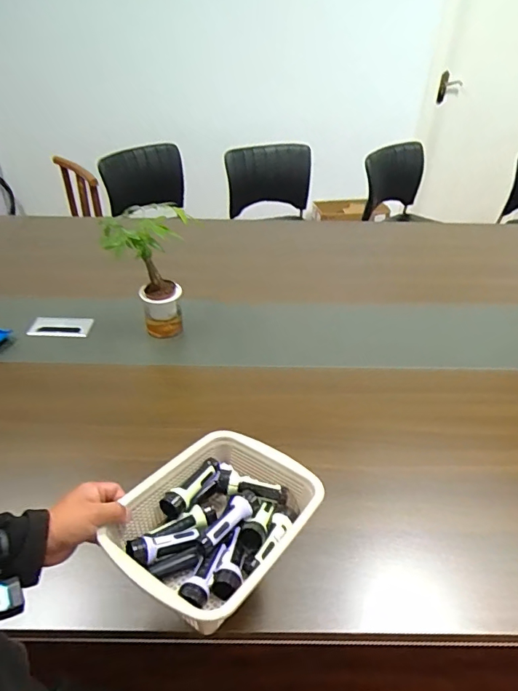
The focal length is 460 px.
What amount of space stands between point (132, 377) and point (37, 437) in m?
0.24

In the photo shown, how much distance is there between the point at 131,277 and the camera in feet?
4.63

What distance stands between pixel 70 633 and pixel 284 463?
38.7 cm

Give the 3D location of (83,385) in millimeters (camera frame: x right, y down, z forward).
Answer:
(-395, 89, 1037)

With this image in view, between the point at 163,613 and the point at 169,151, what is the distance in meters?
1.76

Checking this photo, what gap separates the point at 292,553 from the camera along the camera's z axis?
0.75 meters

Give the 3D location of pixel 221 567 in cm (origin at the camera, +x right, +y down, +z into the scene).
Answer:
(-4.5, 26.9, 55.7)

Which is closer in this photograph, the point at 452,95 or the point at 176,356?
the point at 176,356

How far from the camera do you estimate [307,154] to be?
81.86 inches

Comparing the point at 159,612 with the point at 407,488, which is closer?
the point at 159,612

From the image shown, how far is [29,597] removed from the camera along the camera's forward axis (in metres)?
0.67

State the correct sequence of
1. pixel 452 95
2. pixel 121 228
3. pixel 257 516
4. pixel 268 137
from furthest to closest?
pixel 452 95, pixel 268 137, pixel 121 228, pixel 257 516

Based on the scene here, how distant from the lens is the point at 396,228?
1.53 metres

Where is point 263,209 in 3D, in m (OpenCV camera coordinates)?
(0.022, -0.638, 2.168)

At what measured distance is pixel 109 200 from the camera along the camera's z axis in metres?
2.00

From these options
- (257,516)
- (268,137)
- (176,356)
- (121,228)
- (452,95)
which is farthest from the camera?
(452,95)

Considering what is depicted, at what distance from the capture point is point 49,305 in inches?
50.00

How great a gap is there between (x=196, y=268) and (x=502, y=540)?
41.18 inches

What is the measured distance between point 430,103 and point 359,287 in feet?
5.44

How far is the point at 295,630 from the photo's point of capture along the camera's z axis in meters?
0.66

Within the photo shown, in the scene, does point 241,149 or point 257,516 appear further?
point 241,149

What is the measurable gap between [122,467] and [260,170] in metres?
1.58

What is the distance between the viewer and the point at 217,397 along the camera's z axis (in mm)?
1005
